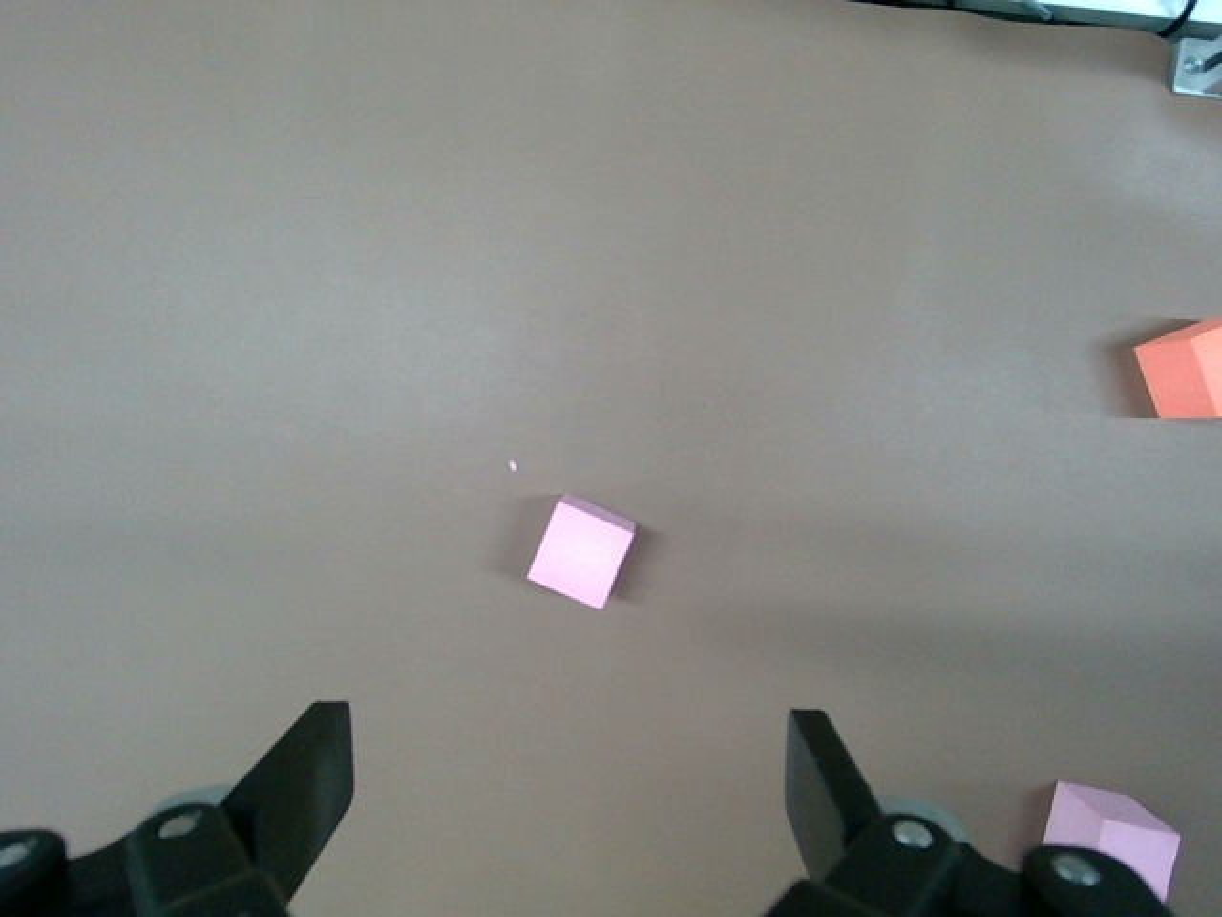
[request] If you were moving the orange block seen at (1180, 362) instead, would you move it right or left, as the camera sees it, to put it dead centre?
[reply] left
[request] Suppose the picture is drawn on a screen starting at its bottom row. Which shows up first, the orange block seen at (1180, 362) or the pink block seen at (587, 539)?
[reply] the pink block
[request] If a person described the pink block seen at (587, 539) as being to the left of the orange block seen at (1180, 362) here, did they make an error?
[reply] no
